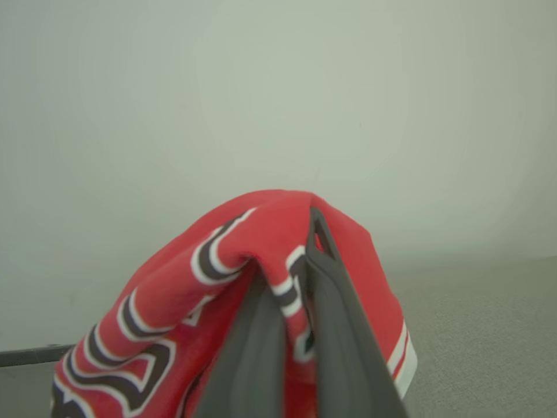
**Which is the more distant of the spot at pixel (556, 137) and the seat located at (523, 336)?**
the spot at pixel (556, 137)

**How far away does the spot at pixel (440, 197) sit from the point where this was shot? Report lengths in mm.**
about 632 millimeters

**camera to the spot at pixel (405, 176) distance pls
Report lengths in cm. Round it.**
about 60 centimeters

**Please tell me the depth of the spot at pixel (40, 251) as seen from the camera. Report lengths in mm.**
about 557 millimeters

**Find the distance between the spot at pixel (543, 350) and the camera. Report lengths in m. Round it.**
about 0.37 meters

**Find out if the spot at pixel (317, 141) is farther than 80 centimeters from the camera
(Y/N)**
N

